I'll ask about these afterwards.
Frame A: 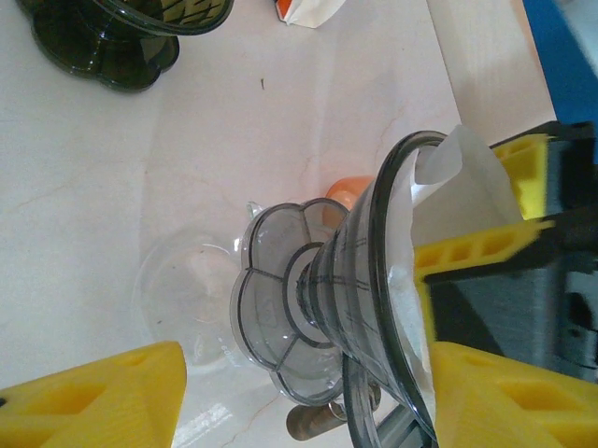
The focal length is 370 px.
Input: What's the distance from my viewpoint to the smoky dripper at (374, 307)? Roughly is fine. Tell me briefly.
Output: The smoky dripper at (374, 307) sits about 0.09 metres away.
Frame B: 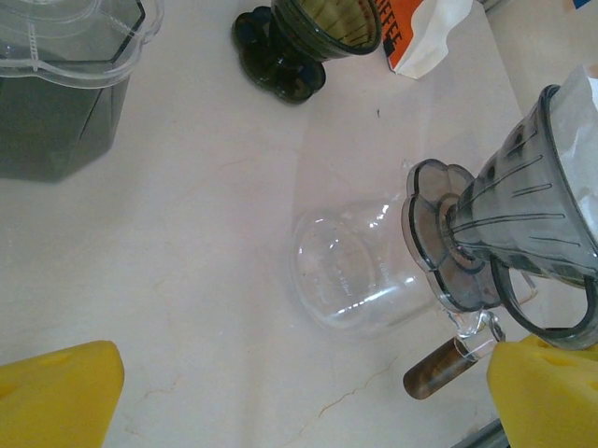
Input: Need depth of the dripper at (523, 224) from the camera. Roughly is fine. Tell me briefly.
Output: I'd say 0.16 metres.
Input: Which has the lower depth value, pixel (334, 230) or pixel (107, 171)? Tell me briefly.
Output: The nearer one is pixel (107, 171).
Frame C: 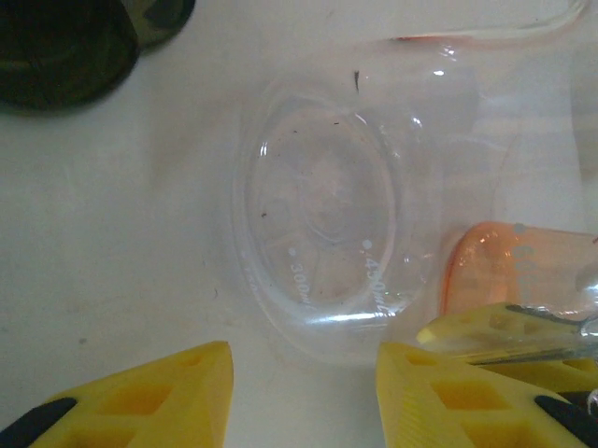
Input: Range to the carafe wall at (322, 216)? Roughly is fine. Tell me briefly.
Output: The camera is 0.15 metres from the carafe wall at (322, 216).
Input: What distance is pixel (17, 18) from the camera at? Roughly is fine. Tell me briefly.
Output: Maybe 0.07 metres.
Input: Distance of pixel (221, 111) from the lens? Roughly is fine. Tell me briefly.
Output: It's roughly 0.12 metres from the lens.
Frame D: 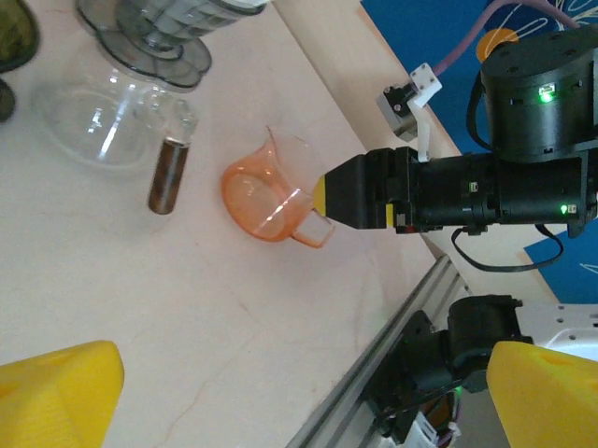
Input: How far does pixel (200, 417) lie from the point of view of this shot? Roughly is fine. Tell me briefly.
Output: Estimated at 0.28 metres.
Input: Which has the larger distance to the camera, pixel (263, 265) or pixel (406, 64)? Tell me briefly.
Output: Probably pixel (406, 64).
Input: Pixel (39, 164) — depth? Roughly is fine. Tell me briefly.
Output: It's 0.28 metres away.
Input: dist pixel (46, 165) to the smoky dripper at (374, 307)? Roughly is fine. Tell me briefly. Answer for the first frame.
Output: Roughly 0.21 metres.
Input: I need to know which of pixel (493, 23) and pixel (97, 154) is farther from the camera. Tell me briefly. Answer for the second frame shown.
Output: My answer is pixel (493, 23).
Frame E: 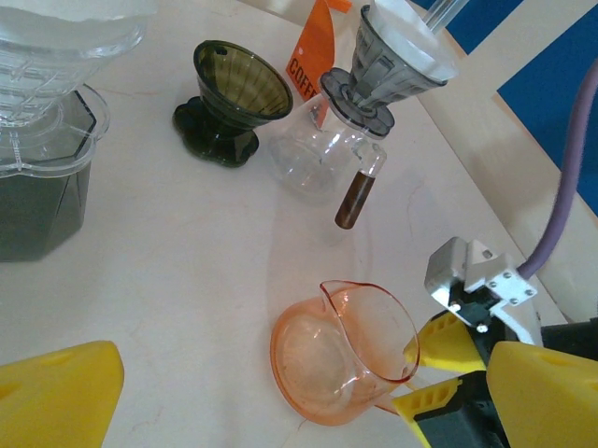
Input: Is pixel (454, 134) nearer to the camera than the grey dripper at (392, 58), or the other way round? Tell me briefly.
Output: The grey dripper at (392, 58) sits closer.
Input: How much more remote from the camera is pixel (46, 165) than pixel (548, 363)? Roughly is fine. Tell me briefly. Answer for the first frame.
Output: Close to 0.11 metres.
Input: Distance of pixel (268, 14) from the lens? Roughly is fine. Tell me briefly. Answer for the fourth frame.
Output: It's about 0.69 metres away.
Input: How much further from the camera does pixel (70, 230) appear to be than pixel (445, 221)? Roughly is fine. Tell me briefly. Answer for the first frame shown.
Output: That's about 0.08 metres.
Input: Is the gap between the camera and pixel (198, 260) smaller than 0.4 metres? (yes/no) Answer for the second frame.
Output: Yes
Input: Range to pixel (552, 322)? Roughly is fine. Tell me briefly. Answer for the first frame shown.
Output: It's roughly 0.10 metres from the lens.
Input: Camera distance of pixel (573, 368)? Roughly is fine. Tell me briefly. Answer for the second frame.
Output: It's about 0.07 metres away.
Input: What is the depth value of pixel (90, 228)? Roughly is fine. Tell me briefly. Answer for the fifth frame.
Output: Close to 0.28 metres.
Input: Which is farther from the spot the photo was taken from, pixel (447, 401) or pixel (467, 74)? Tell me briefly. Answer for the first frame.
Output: The more distant is pixel (467, 74).
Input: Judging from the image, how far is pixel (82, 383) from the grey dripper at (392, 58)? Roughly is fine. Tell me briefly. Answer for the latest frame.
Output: Around 0.31 metres, point to point.
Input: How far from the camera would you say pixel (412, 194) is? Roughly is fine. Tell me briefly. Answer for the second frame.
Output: It's 0.21 metres away.
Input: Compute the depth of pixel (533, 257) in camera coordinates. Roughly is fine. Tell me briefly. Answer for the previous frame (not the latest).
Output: 0.64 metres.
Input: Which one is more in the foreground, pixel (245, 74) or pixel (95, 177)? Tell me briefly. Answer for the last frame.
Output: Pixel (95, 177) is closest.
